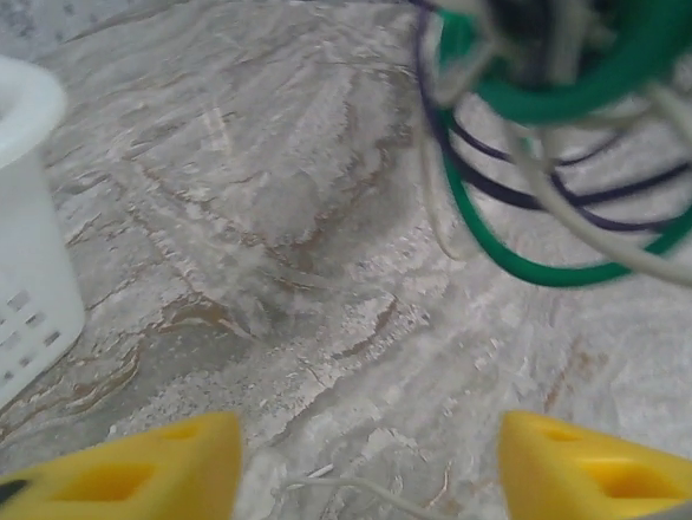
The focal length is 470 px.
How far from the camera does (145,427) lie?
0.584ft

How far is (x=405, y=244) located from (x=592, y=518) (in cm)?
17.7

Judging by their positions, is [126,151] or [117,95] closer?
[126,151]

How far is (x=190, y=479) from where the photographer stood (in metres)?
0.07

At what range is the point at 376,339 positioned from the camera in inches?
7.59

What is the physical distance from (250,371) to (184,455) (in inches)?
4.67

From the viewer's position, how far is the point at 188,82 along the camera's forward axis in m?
0.39

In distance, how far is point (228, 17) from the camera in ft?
1.59

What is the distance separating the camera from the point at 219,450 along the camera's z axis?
8.3cm

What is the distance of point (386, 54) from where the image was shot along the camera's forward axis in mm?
381

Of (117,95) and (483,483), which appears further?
(117,95)

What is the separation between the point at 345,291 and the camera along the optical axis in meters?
0.21

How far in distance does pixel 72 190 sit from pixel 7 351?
0.15m

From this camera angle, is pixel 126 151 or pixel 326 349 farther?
pixel 126 151

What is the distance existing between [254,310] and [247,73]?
0.25 meters

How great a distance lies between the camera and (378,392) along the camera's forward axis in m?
0.18

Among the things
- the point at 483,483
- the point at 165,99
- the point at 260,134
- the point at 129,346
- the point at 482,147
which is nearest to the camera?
the point at 483,483

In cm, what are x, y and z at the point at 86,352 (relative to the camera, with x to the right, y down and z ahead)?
(-11.4, 4.1, 20.6)

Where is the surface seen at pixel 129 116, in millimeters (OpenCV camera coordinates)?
(-164, -109, 355)

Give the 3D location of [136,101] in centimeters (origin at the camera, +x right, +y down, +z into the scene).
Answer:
(-16.6, -12.6, 37.2)

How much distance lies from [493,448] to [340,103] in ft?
0.84

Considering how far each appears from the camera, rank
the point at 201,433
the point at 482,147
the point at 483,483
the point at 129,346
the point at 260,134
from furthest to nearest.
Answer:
the point at 260,134 → the point at 482,147 → the point at 129,346 → the point at 483,483 → the point at 201,433
